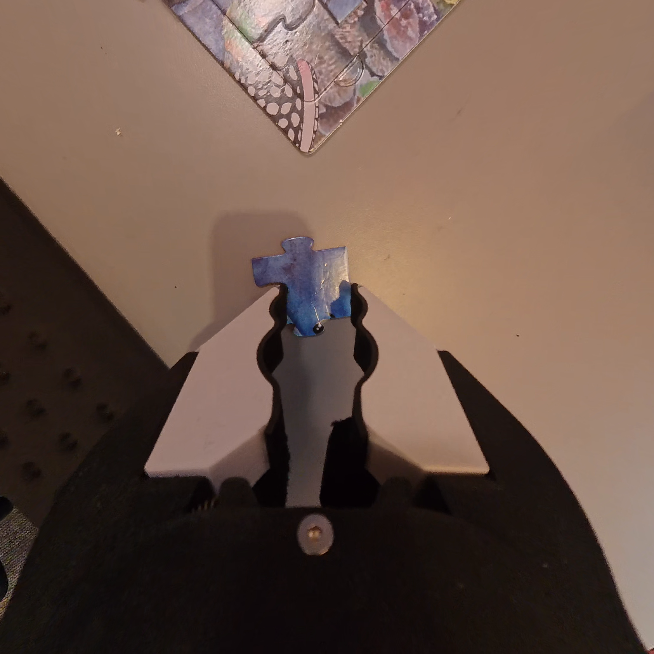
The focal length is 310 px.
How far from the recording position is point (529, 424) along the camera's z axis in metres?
0.169

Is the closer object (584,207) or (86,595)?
(86,595)

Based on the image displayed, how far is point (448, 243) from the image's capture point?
152 mm

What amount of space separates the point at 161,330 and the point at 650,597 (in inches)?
12.16

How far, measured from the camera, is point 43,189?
14.4 centimetres

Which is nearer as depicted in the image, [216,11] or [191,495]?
[191,495]

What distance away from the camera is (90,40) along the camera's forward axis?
0.438 ft

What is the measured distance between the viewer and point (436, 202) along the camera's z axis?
0.488 feet

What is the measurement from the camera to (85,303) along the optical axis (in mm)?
143

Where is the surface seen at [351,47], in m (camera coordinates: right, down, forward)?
(0.011, -0.125, 0.136)

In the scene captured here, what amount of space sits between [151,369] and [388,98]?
0.556 ft

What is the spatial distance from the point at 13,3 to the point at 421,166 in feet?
0.640

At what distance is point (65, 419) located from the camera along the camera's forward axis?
142mm

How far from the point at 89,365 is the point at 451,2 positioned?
22.7 cm

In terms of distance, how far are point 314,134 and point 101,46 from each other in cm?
10.3

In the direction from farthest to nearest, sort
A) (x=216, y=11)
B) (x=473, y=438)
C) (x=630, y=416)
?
(x=630, y=416) > (x=216, y=11) > (x=473, y=438)

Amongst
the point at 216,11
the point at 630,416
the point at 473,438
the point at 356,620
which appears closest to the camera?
the point at 356,620

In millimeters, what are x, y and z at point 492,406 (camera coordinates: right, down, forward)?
(40, 19, 78)

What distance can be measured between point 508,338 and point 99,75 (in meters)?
0.230

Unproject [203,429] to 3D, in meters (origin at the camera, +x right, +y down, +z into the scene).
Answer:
(-0.028, 0.023, 0.070)

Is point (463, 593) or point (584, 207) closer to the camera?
point (463, 593)

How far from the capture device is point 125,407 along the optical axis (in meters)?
0.143

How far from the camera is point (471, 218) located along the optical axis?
5.92 inches
